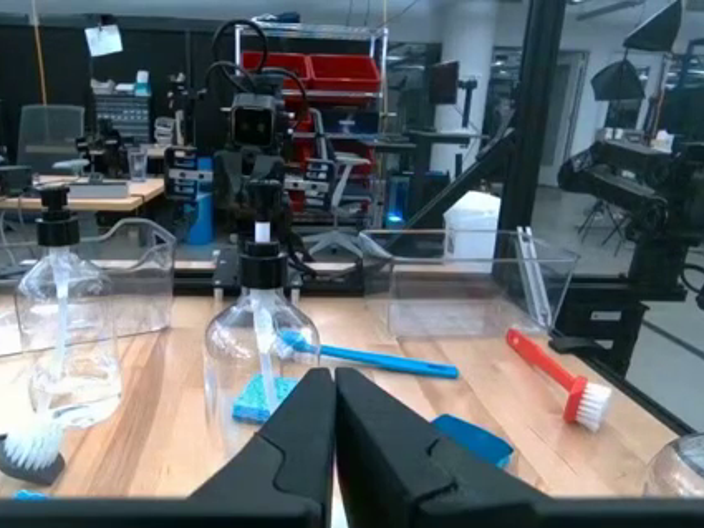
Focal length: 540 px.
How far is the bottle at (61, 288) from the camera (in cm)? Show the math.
Real size ≈ 19.0 cm
Endpoints: (50, 187), (78, 426)
Size in pixels = √((78 − 50)² + (426 − 187)²) = 241 px
Depth = focal length × real size / size in pixels = 540 × 19.0 / 241 = 42.6 cm
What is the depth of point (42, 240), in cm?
40.4
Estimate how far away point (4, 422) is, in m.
0.443
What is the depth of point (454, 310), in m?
0.645
